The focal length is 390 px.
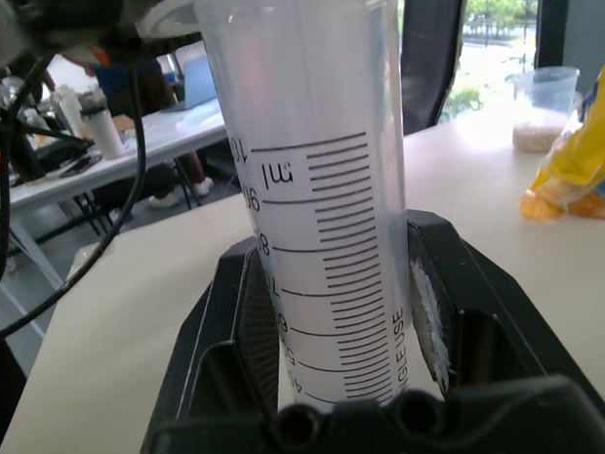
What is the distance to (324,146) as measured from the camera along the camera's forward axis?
0.064 meters

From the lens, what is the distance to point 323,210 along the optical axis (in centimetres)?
6.8

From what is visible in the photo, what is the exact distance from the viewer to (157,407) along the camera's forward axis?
0.199 feet

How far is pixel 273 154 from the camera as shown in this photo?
0.214ft

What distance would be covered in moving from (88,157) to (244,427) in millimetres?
1235

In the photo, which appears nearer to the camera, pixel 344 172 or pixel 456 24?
pixel 344 172

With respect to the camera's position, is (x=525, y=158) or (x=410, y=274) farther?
(x=525, y=158)

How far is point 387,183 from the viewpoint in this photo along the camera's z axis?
0.071 meters

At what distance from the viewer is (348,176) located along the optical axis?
0.218 feet

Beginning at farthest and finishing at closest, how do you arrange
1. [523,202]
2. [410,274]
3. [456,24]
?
[456,24], [523,202], [410,274]

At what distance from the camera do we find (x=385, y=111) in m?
0.068

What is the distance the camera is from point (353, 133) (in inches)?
2.56

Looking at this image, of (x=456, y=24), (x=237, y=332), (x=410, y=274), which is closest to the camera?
(x=237, y=332)

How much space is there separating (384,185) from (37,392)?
32.1 centimetres

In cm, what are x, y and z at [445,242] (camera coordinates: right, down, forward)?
(2.6, 0.3, 7.1)

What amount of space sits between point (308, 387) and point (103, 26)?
11.3cm

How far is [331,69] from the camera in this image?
0.204 ft

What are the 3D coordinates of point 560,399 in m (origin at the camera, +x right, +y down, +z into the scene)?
(0.037, 0.025, 0.056)

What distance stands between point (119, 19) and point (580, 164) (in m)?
0.336

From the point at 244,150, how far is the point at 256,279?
0.025m

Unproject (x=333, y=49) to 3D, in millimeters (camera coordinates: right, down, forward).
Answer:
(5, -28, 62)
